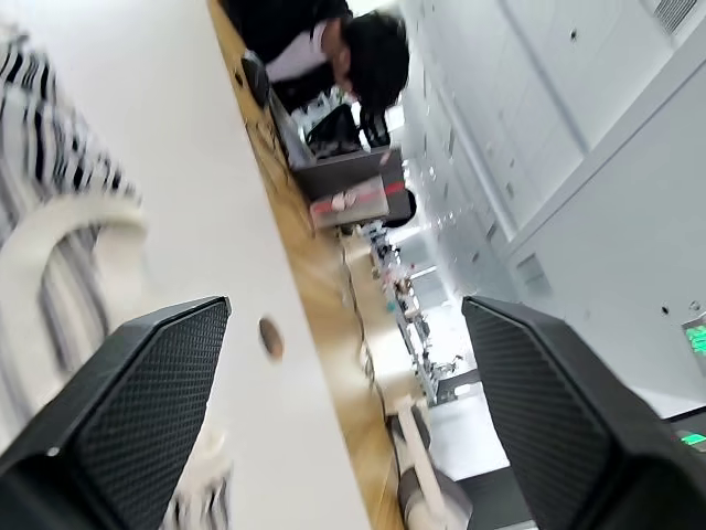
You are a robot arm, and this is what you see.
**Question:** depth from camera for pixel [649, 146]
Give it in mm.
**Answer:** 1770 mm

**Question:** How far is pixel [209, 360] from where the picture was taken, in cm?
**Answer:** 9.2 cm

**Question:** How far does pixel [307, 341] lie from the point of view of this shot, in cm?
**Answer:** 43.7 cm

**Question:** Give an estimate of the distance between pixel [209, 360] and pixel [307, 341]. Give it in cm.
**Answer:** 34.9 cm

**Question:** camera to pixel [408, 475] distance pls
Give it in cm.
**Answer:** 55.6 cm

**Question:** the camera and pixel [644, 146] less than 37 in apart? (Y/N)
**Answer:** N

